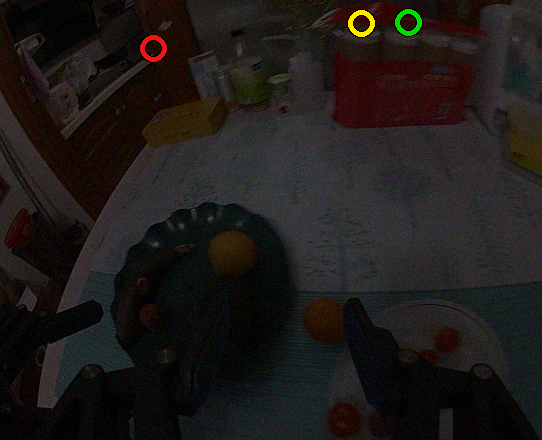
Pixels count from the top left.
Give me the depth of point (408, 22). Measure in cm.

30.3 cm

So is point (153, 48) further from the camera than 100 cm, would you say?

no

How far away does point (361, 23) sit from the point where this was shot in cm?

31.7 cm

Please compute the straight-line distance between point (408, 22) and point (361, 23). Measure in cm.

8.2 cm

